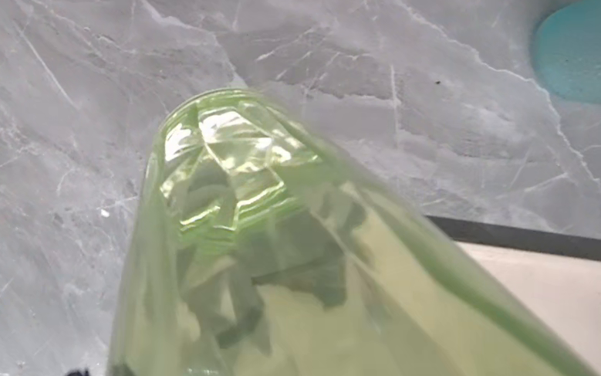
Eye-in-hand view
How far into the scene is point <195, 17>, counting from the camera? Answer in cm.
32.6
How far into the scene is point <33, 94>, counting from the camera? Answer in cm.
29.5
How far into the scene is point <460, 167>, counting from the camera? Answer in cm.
39.5
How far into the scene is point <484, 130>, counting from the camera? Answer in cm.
39.8
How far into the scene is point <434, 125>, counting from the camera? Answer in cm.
38.7
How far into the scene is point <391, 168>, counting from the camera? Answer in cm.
37.9
